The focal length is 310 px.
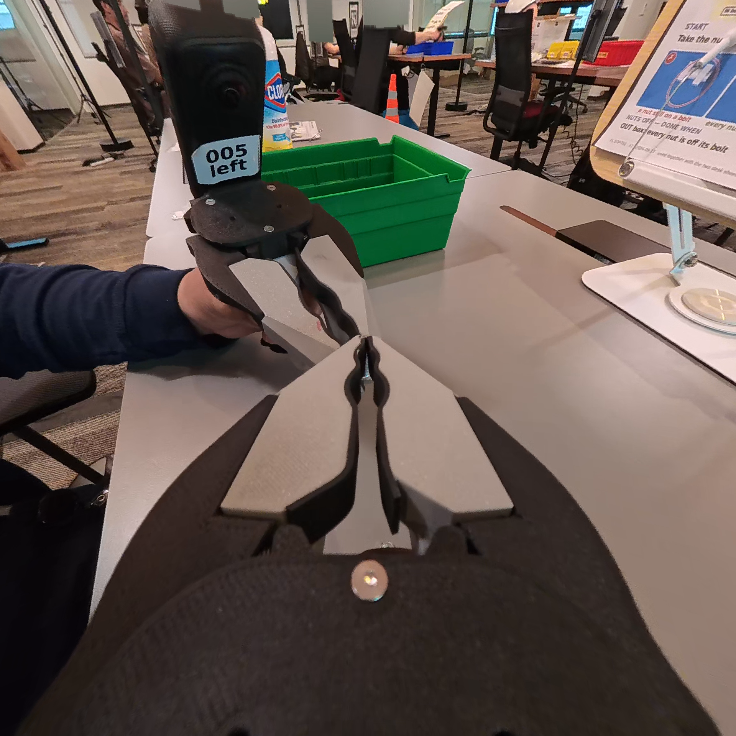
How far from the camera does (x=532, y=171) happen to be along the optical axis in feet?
8.52

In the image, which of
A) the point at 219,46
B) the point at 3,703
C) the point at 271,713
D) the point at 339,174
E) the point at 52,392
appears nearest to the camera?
the point at 271,713

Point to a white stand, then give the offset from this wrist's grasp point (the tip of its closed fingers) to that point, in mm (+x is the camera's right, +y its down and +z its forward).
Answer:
(653, 286), offset (340, -82, 215)

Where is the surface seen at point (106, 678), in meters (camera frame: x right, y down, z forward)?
(-0.034, 0.040, 0.040)

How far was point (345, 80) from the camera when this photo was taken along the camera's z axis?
144.93 inches

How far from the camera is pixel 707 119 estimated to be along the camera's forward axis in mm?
245

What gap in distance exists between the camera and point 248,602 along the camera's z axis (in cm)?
4.7

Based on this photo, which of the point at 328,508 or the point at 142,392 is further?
the point at 142,392

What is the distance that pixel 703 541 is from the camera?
0.19 metres

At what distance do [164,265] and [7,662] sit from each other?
0.42 metres

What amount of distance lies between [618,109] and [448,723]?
0.46 m

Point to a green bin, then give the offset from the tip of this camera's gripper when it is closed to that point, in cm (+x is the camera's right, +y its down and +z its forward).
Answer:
(378, 207), offset (1.3, -17.2, 20.5)

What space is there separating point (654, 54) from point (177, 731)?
19.14 inches

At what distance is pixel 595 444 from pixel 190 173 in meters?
0.33

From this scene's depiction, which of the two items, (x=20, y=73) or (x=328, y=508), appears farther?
(x=20, y=73)

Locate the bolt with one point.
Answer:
(365, 372)

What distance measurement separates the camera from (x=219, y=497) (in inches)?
2.61

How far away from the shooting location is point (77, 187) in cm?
307.2

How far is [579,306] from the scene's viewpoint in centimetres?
35.2

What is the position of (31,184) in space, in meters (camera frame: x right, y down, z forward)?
(-3.449, -1.879, 3.163)

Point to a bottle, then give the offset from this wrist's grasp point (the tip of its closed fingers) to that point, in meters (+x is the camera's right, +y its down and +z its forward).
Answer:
[276,107], offset (-0.184, -0.511, 0.471)
